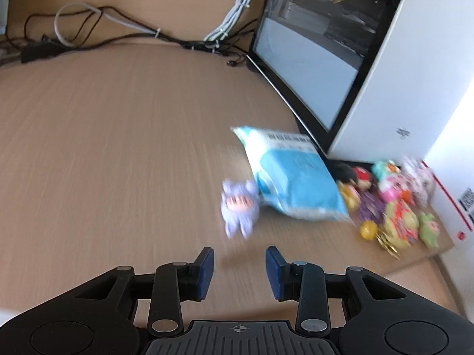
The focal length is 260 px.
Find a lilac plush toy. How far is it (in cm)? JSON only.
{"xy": [238, 210], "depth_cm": 19.5}
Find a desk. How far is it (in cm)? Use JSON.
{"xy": [103, 137], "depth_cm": 24.2}
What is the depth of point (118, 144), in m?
0.242
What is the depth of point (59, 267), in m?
0.139
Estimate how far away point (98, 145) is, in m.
0.232
